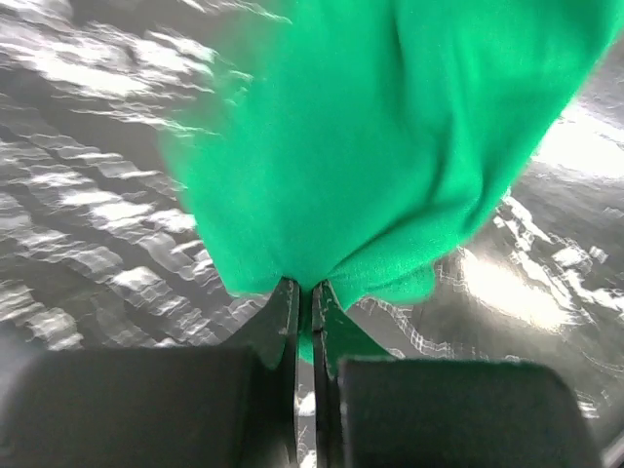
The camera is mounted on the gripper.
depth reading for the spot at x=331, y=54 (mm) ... 233
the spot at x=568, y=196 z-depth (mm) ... 231
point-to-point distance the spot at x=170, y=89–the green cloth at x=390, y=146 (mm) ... 168
